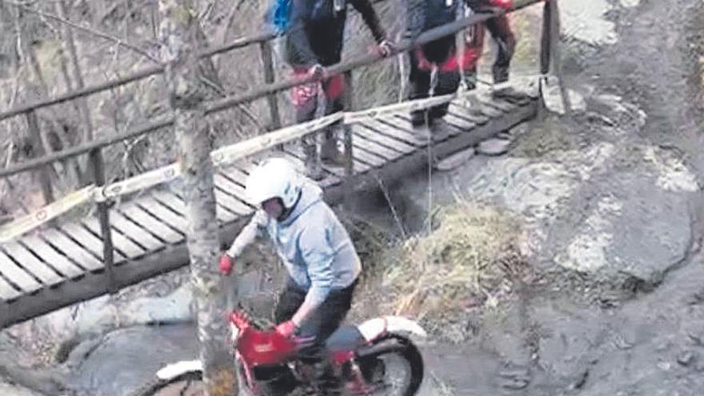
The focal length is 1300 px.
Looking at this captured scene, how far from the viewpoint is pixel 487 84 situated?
9.59 meters

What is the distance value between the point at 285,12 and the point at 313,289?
7.88 ft

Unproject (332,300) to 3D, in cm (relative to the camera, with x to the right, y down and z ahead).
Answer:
(-9, 49, 622)

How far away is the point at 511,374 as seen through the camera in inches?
284

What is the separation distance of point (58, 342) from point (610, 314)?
427cm

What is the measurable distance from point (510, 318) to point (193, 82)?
10.0ft

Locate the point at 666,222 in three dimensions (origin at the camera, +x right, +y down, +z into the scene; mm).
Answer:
(1975, 156, 8164)

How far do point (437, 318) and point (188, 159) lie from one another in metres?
2.75

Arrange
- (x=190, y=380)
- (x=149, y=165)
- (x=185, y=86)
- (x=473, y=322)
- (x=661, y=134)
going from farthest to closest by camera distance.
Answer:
(x=149, y=165), (x=661, y=134), (x=473, y=322), (x=190, y=380), (x=185, y=86)

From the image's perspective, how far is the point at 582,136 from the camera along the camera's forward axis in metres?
9.19

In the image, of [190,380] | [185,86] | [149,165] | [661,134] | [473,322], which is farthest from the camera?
[149,165]

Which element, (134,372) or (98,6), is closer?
(134,372)

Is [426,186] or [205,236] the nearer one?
[205,236]

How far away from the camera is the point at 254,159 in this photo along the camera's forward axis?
29.1ft

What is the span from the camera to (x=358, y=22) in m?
11.1

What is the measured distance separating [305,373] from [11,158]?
228 inches

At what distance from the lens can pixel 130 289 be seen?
391 inches

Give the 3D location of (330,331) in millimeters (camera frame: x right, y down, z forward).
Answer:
(-105, 660, 6426)

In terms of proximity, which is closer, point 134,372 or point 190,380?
point 190,380

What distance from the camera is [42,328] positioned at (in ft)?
33.2

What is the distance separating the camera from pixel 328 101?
8.44 meters

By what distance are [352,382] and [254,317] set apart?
2.10m

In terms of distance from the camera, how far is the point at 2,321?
23.6ft
